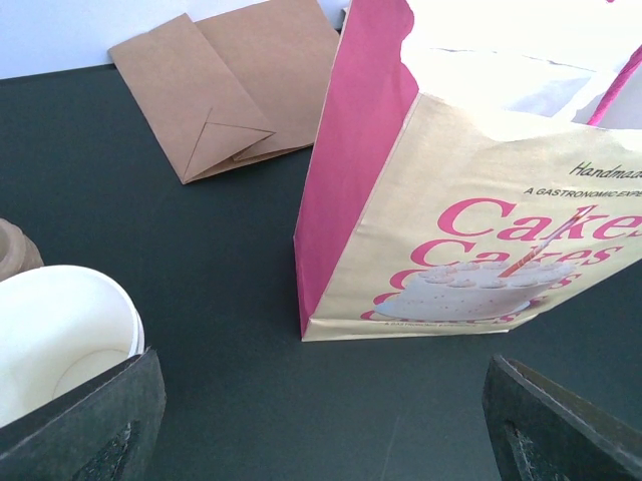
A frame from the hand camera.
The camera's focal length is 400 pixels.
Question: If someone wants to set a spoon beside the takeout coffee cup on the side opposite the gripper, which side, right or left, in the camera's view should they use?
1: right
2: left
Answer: 2

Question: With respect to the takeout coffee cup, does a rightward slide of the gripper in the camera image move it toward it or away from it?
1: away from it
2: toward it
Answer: 1

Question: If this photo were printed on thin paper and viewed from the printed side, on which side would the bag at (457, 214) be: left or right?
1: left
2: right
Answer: 2

